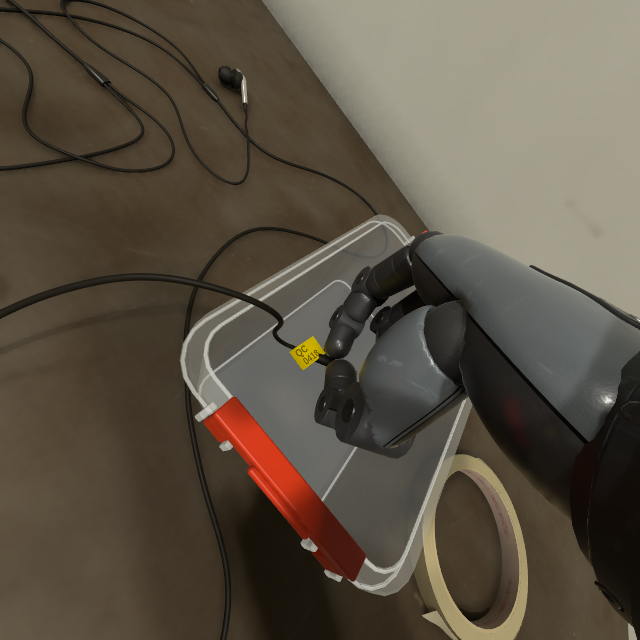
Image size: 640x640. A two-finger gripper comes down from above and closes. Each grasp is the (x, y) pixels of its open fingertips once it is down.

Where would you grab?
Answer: [[188, 63], [269, 105]]

